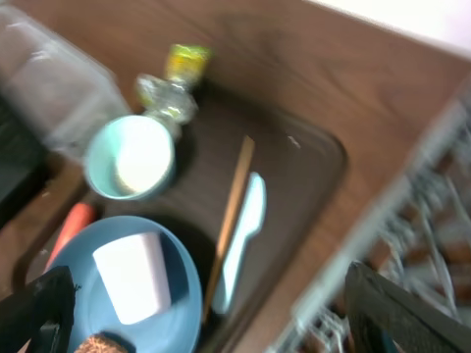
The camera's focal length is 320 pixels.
In the direction the fingers point, how far is the dark brown serving tray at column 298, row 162 ahead of the jaws? No need to be exact.
Answer: The approach-axis offset between the TCP and the dark brown serving tray is 0.32 m.
How far sideways must you move the gripper to be aligned with the dark brown serving tray? No need to be exact.
Answer: The horizontal offset in the image from the tool tip to the dark brown serving tray is 0.11 m to the right.
how far do my fingers have to go to hit the blue plate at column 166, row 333, each way
No need to be exact.
Answer: The move that takes the tool tip to the blue plate, in its own frame, is 0.05 m to the left, 0.25 m down and 0.19 m forward.
Is the gripper currently to the right of the light-blue cup, so that it must move left? (Y/N)
Answer: Y.
depth of the light-blue cup
No need to be exact.
Answer: From the lens, the light-blue cup is about 0.47 m away.
